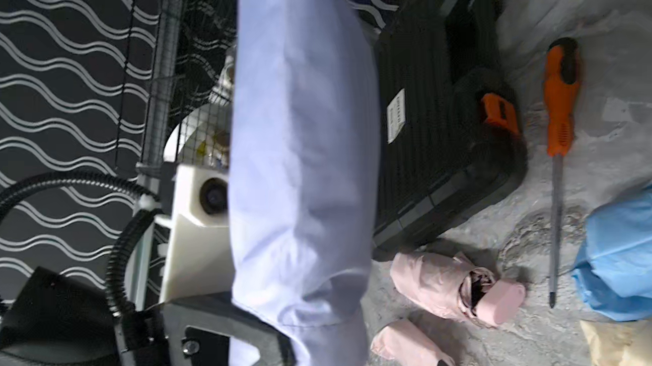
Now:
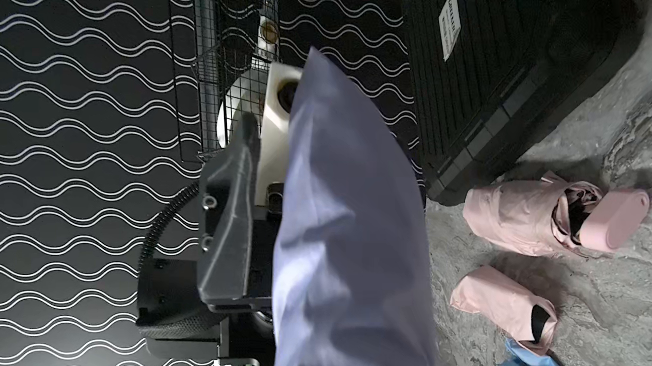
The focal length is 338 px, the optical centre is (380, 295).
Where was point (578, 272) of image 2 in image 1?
[475, 337]
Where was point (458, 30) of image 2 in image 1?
[402, 123]
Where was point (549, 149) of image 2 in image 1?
[462, 234]
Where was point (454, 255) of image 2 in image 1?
[379, 304]
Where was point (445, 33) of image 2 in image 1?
[391, 121]
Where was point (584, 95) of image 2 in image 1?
[489, 202]
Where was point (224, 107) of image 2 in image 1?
[177, 133]
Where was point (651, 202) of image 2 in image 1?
[526, 293]
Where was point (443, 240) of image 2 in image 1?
[370, 288]
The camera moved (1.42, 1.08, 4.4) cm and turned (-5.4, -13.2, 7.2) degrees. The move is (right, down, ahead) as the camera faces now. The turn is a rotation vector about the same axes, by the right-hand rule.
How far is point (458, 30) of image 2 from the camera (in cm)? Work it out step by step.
In image 1: (402, 123)
Lens distortion: small, but non-square pixels can throw off triangulation
Depth by eye ~ 40.5 cm
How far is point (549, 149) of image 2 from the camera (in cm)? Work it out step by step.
In image 1: (462, 234)
Lens distortion: small, but non-square pixels can throw off triangulation
Depth by eye ~ 37.8 cm
